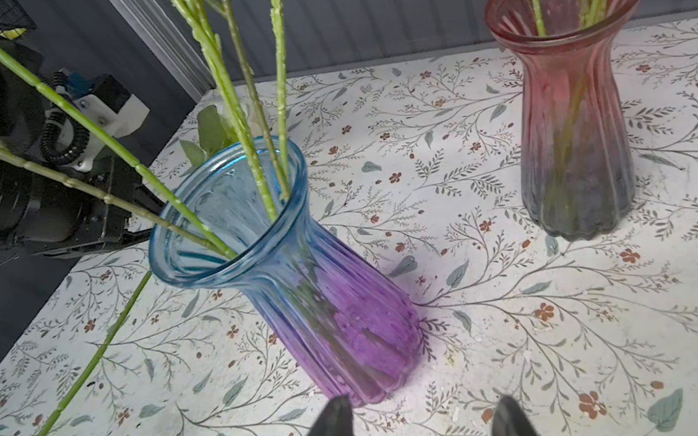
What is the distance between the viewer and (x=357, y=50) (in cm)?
74.8

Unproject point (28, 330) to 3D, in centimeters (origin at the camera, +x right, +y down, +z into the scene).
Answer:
(-43.2, 14.2, 67.9)

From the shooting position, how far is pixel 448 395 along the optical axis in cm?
35.4

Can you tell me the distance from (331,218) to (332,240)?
0.769 feet

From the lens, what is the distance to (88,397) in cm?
54.9

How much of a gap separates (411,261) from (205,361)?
0.245m

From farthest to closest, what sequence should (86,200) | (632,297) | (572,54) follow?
(86,200) → (632,297) → (572,54)

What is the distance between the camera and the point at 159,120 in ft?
2.950

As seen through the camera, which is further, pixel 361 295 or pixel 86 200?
pixel 86 200

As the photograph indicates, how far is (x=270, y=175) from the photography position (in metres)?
0.276

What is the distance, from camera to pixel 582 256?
1.178 ft

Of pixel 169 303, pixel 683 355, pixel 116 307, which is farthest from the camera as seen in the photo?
pixel 116 307

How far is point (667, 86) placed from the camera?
0.410 m

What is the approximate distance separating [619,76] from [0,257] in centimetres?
89.1

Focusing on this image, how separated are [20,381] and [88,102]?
402mm

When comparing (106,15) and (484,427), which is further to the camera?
(106,15)

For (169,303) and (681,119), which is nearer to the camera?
(681,119)

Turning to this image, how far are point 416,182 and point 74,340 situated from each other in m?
0.480

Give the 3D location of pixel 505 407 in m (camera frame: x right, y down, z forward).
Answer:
(0.033, 0.037, 0.085)

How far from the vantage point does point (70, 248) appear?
38.6 cm

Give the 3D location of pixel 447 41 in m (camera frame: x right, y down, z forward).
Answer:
(0.165, -0.279, 0.662)

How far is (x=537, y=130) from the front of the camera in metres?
0.303

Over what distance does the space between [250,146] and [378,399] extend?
22.3 centimetres
